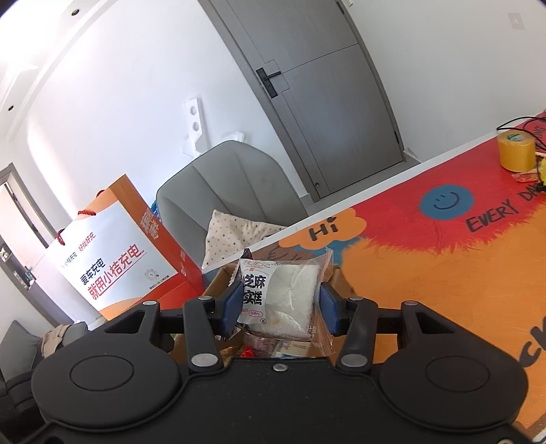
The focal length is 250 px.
Q: Looking at this photo, is the grey chair at column 232, row 191 or pixel column 325, row 87 farther from where the picture was taken?
(A) the grey chair at column 232, row 191 (B) pixel column 325, row 87
A: B
Q: Let me check the distance from pixel column 396, row 168 to the grey chair at column 232, row 191.
(A) 2.99 m (B) 6.06 m (C) 0.73 m (D) 1.48 m
A: D
Q: What's the depth to pixel column 110, row 104?
(A) 1.50 m (B) 2.88 m
A: A
Q: Along the viewing direction, how far away is pixel column 396, row 168?
(A) 2.95 m (B) 1.84 m
A: B
Q: Along the viewing direction, how far away is pixel column 425, row 146?
(A) 2.20 m (B) 1.43 m
A: B
